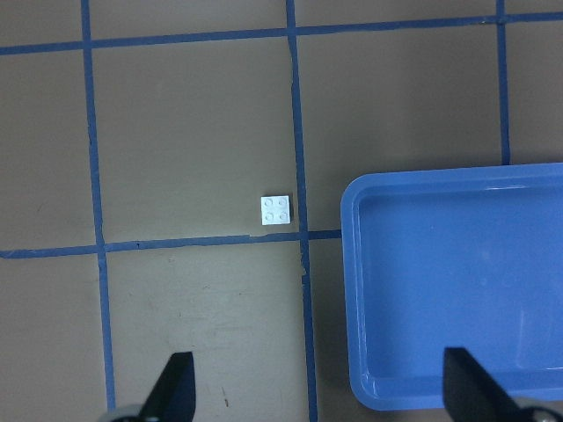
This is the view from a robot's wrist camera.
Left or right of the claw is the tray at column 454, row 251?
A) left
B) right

B)

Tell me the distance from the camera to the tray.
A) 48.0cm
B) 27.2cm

A)

